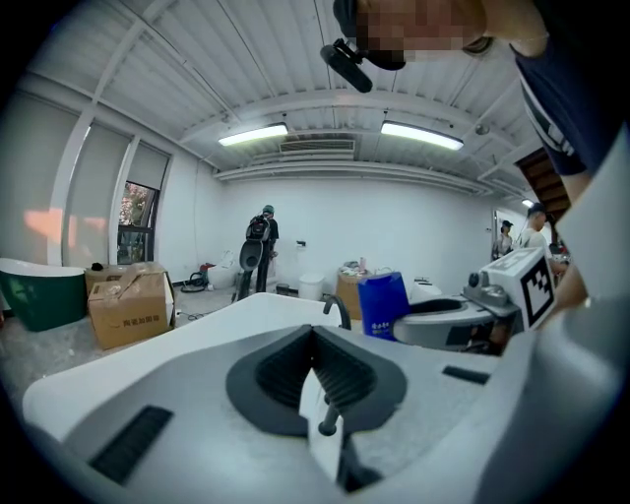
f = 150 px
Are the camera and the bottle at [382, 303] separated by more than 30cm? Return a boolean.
false
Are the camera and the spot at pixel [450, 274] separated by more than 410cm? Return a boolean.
false
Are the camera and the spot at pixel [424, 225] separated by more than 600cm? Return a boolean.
false
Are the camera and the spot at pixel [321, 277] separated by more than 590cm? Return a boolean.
false
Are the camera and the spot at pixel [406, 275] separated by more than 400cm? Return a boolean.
false
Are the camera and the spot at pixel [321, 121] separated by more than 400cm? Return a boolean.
false
